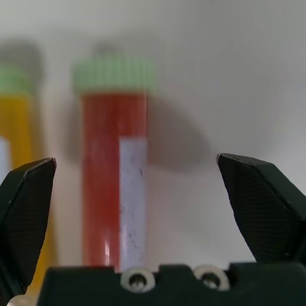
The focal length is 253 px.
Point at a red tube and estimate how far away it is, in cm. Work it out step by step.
Position in the image: (109, 191)
Opposite edges: (83, 162), (146, 162)
Apparent span = 146 − 83 = 63 px
Physical span ≈ 2.6 cm
Depth = focal length × physical span / apparent span = 253 × 2.6 / 63 = 10.4 cm
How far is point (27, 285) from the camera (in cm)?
7.1
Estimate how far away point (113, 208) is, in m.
0.105
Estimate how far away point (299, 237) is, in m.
0.062
